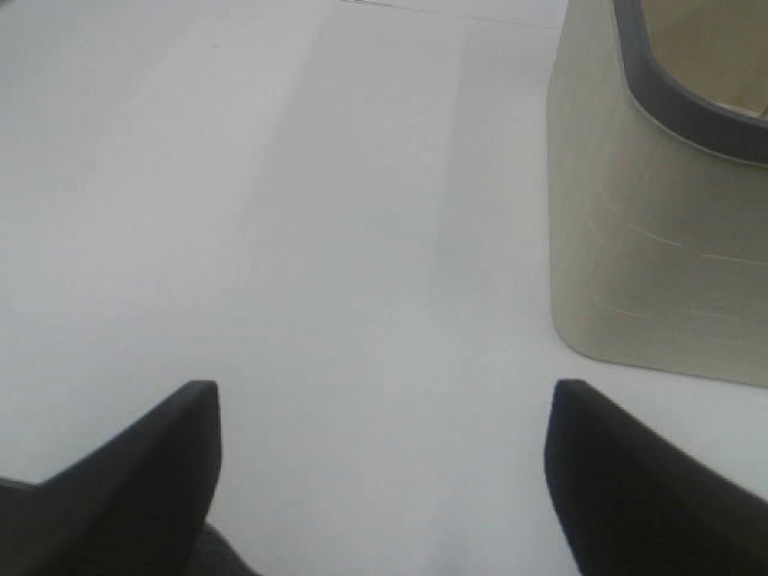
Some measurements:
Question: The beige bin at (647, 239) sits on which side of the fingers, left or right?
Answer: Relative to the gripper, the beige bin at (647, 239) is on the right.

Question: Compute the distance along the gripper's forward axis from the finger tips to the beige bin at (647, 239). (Unit: cm)
Answer: Along where the gripper points, the separation between its tips and the beige bin at (647, 239) is 18.4 centimetres.

